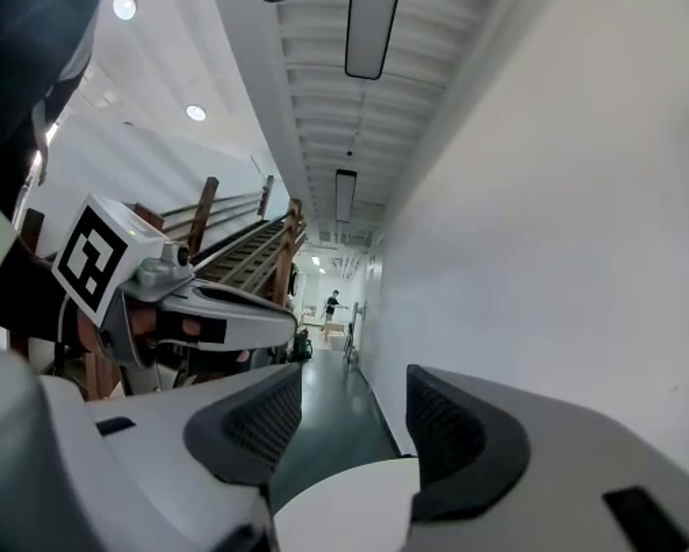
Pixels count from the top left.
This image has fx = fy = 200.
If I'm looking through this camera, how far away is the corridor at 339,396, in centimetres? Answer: It's about 229.7 centimetres away.
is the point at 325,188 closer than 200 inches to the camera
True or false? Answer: True.
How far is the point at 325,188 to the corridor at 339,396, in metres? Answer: Straight line: 2.660 metres.
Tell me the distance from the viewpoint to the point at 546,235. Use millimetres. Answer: Roughly 403 millimetres from the viewpoint.
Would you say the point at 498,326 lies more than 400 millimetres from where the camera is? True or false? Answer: True.
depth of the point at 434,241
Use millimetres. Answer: 1167 millimetres from the camera.
